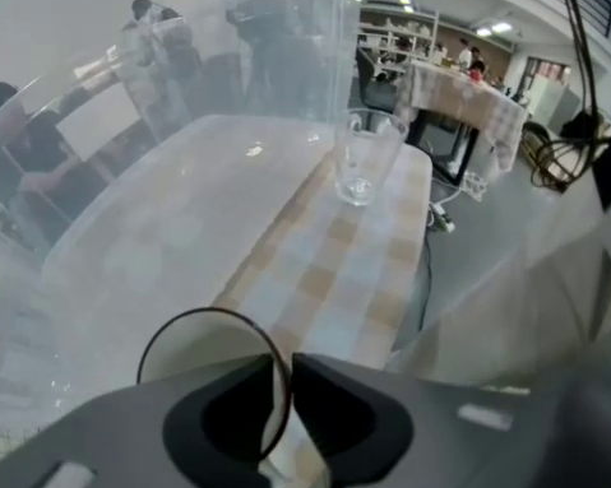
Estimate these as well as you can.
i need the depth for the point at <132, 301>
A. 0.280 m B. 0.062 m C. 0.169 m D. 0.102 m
C

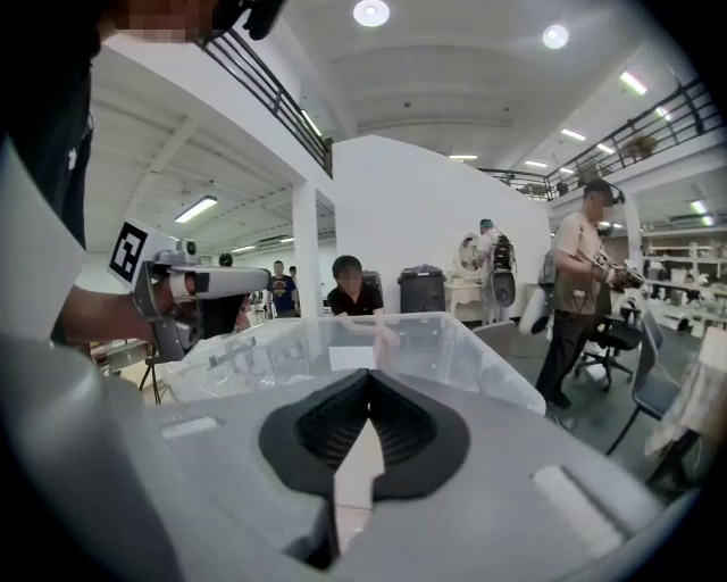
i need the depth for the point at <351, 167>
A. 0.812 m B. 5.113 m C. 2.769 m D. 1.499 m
C

